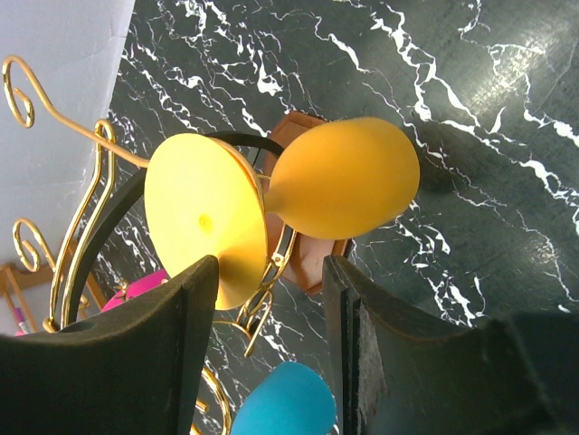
<question>The gold hook near (x=11, y=91) within 0.38 metres of the fingers' ends?
Options: Yes | No</question>
<answer>Yes</answer>
